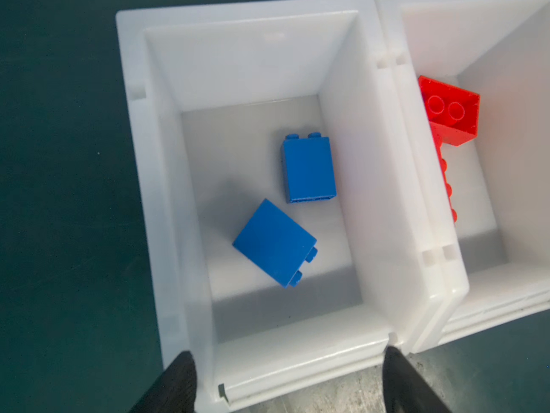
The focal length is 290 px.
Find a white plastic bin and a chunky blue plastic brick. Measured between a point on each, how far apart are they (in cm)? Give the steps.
White plastic bin: at (240, 75), depth ≈ 16.7 cm
Chunky blue plastic brick: at (277, 244), depth ≈ 16.3 cm
Gap in the image plane ≈ 9.4 cm
Depth gap = 16.7 - 16.3 = 0.4 cm
Distance = √(gap in the image plane² + depth gap²) = √(9.4² + 0.4²) = 9.4 cm
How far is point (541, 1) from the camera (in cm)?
16.1
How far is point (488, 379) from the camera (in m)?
0.205
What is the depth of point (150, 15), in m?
0.125
